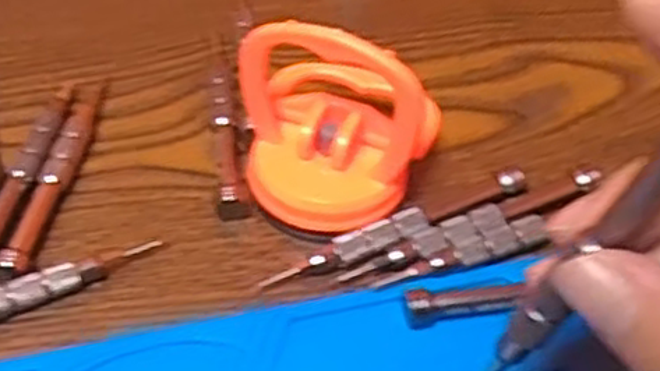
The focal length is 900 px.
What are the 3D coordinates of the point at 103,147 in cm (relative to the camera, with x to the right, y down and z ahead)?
(-8.5, -1.5, 33.6)

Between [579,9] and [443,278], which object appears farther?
[579,9]

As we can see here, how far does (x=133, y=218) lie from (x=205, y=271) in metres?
0.036

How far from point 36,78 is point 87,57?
2.3cm

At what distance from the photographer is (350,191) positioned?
1.008 ft

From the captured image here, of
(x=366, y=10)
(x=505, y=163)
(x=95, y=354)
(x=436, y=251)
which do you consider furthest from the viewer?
(x=366, y=10)

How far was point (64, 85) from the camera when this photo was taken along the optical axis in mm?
353

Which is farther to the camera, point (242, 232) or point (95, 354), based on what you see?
point (242, 232)

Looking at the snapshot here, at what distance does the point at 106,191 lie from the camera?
1.056ft

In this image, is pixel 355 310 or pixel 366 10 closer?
pixel 355 310

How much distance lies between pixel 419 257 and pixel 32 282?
0.125 meters

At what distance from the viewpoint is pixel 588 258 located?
0.191 m

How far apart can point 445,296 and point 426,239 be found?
0.082 ft

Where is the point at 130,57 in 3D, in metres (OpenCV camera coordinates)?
(-0.083, -0.053, 0.372)

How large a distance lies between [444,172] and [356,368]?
95mm

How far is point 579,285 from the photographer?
19.1 centimetres

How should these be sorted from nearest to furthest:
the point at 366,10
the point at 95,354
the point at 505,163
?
the point at 95,354, the point at 505,163, the point at 366,10

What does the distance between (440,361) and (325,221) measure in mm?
61

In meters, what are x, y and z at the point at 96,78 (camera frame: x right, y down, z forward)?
(-0.094, -0.043, 0.361)

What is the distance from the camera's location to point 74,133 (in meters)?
0.329

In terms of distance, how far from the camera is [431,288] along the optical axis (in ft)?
0.949

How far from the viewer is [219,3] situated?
39.4 centimetres

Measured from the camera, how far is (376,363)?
0.275 m
